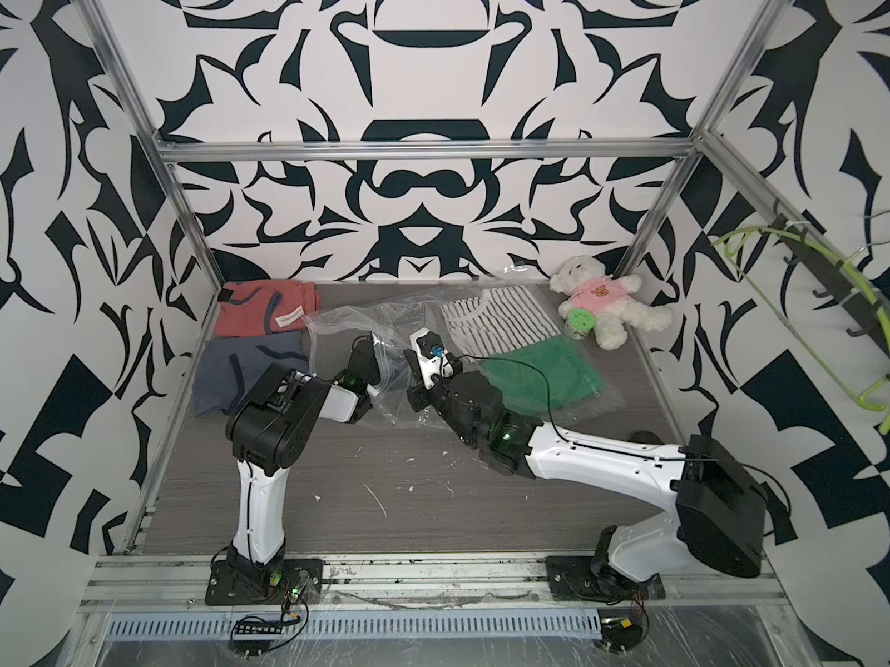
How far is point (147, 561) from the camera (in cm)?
78.2
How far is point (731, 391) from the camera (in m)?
0.856
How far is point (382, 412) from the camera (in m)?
0.803
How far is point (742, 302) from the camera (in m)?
0.825
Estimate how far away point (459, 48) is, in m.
0.791
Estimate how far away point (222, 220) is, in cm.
109.4
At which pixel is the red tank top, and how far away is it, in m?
(246, 308), 1.128 m
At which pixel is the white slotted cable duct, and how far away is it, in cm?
(525, 622), 71.9 cm
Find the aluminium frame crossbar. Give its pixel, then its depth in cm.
(675, 146), 93.7 cm
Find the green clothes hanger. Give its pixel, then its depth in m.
(865, 398), 0.566 m
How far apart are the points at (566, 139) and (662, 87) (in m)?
0.195
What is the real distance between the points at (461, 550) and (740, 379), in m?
0.639
